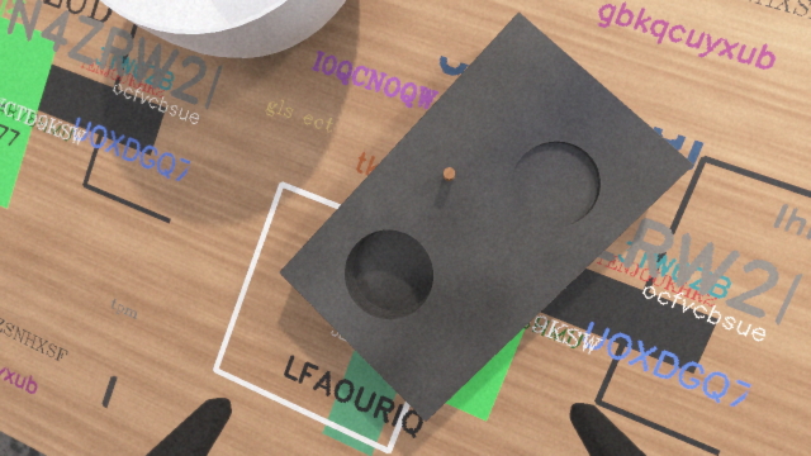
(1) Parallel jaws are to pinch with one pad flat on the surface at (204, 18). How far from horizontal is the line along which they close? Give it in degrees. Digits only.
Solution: 50
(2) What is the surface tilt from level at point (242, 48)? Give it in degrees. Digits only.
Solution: 81
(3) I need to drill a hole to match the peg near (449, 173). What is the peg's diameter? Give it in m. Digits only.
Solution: 0.006
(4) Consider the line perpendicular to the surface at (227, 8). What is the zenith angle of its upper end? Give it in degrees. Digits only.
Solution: 0
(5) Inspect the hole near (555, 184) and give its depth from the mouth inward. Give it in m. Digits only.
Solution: 0.003
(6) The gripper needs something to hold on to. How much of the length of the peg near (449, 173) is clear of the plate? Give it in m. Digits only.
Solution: 0.011
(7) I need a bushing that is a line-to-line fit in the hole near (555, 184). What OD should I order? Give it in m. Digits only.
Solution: 0.045
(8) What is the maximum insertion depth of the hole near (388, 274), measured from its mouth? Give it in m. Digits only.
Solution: 0.019
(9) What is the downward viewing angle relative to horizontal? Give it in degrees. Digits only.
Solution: 83
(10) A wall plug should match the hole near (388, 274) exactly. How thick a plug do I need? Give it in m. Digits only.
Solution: 0.050
